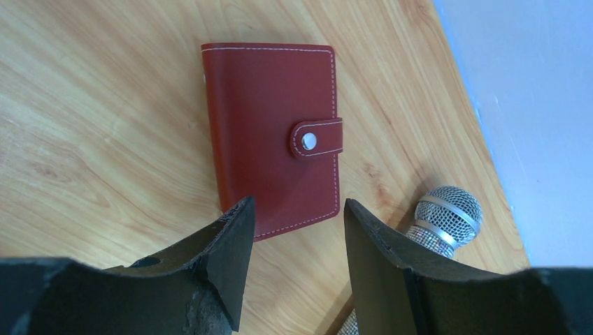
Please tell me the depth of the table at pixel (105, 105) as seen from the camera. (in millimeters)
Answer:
136 millimeters
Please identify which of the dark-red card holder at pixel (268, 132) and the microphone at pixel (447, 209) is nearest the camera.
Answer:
The dark-red card holder
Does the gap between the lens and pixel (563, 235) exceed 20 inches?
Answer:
Nope
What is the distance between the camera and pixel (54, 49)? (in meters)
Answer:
0.124 meters
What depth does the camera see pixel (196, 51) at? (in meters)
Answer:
0.153 meters
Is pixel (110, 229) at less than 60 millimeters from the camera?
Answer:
Nope
